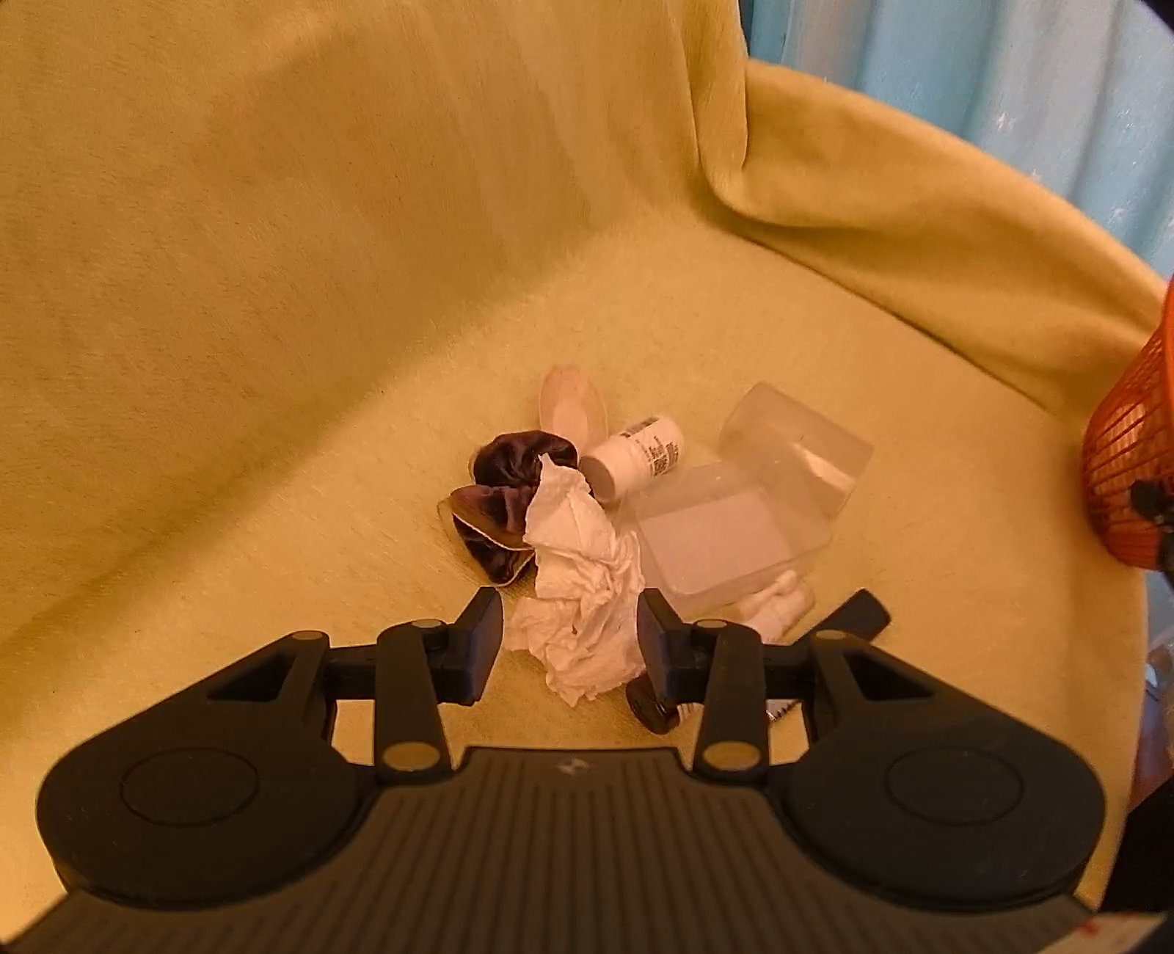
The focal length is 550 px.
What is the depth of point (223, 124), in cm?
13.7
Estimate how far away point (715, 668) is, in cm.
8.3
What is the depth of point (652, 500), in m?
0.251
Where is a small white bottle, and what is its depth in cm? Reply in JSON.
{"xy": [642, 452], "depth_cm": 23.9}
